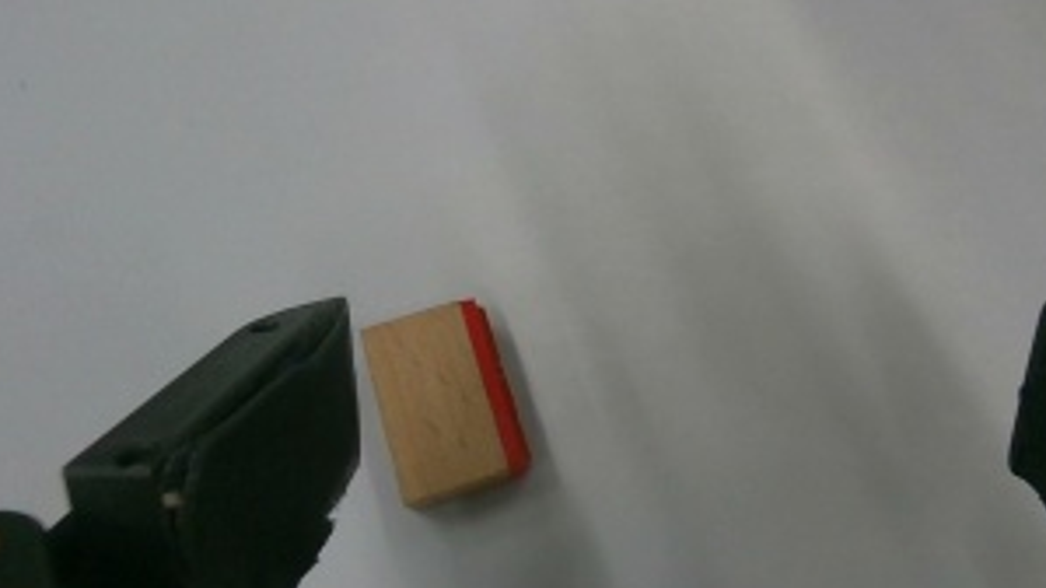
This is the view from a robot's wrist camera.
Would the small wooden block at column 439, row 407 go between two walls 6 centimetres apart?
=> Yes
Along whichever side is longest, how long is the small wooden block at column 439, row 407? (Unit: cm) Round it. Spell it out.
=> Four centimetres
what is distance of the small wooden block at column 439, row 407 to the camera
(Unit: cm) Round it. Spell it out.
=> Fourteen centimetres
